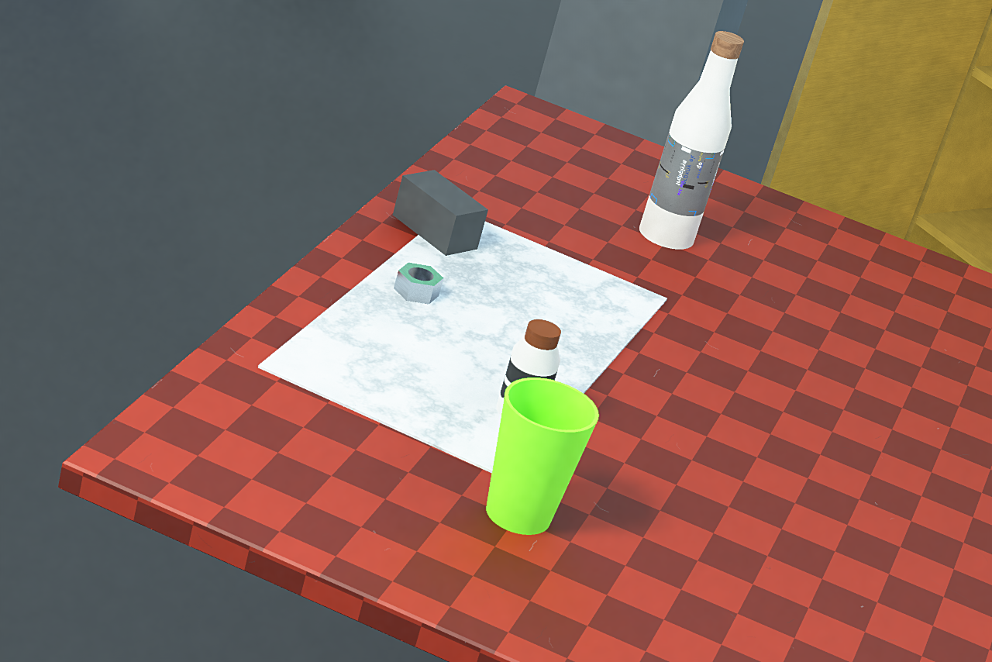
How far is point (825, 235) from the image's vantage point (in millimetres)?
2488

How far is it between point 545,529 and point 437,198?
0.483m

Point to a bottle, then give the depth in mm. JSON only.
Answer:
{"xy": [693, 151], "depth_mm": 2310}

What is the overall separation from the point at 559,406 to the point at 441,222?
0.419 metres

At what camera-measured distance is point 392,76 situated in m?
4.170

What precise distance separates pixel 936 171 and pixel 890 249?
55.3 centimetres

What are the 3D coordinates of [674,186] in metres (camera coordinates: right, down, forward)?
(0.185, -0.150, 2.332)

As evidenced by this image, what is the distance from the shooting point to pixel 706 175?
2.327 meters

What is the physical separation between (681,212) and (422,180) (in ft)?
0.931

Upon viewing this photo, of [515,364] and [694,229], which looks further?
[694,229]

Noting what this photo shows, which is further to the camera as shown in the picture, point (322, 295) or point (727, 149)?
point (727, 149)

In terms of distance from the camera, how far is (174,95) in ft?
12.705

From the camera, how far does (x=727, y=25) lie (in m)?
3.734

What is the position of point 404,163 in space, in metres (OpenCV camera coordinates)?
(-0.158, -0.288, 3.866)

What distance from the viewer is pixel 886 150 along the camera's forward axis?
2.918m

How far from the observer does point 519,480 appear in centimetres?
181.1

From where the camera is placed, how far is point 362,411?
193.8 cm

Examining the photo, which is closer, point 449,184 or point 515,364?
point 515,364

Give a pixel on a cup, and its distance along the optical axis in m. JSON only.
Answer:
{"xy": [537, 452], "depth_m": 1.791}
